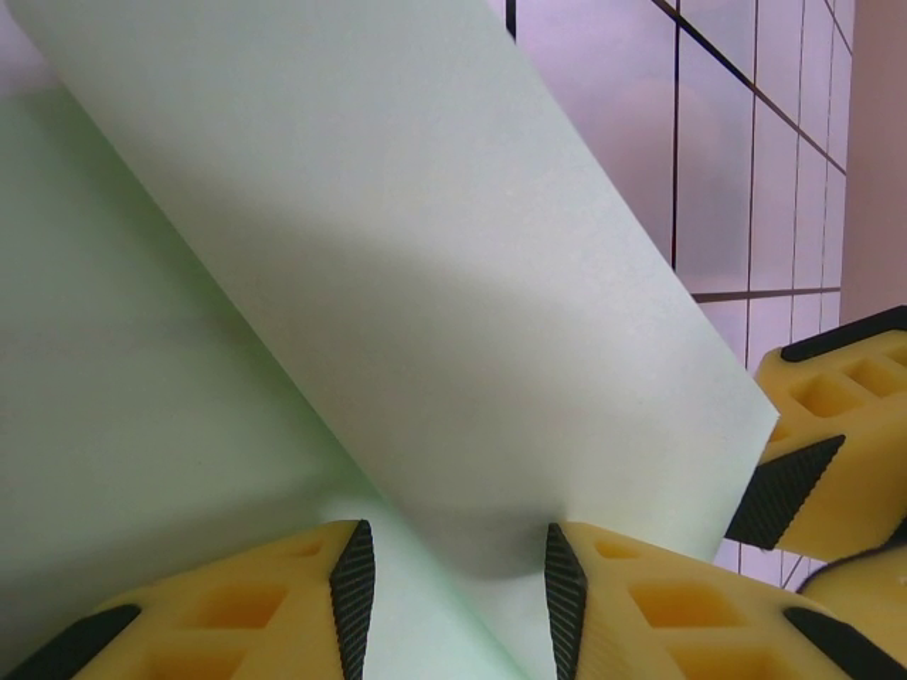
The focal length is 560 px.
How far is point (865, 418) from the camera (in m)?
0.103
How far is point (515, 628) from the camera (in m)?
0.107
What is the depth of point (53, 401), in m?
0.067
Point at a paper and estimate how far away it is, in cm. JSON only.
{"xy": [370, 169], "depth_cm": 7.7}
